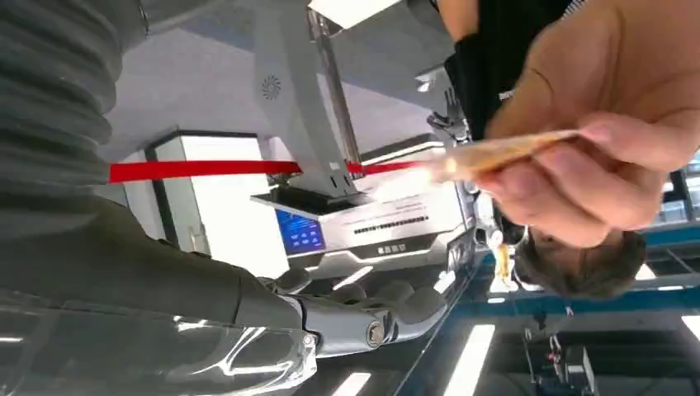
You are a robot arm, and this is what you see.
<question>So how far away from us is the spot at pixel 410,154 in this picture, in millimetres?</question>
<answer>around 7532 millimetres</answer>
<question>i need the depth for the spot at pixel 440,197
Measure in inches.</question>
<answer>around 324.0 inches</answer>
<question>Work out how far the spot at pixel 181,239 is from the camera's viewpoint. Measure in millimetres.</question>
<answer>around 3300 millimetres</answer>
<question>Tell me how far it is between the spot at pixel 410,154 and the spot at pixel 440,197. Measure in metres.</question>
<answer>around 1.392 metres</answer>
